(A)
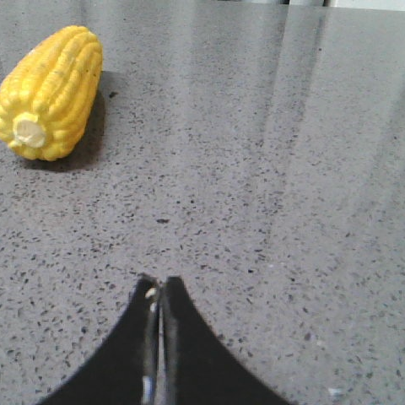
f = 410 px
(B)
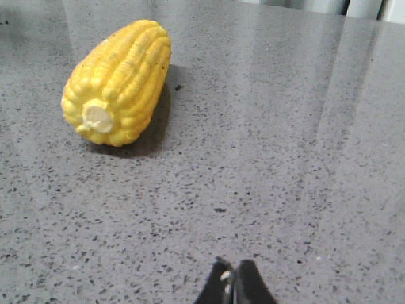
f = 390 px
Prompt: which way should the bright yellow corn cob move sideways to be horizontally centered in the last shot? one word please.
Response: right

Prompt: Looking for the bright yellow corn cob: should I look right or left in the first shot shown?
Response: left

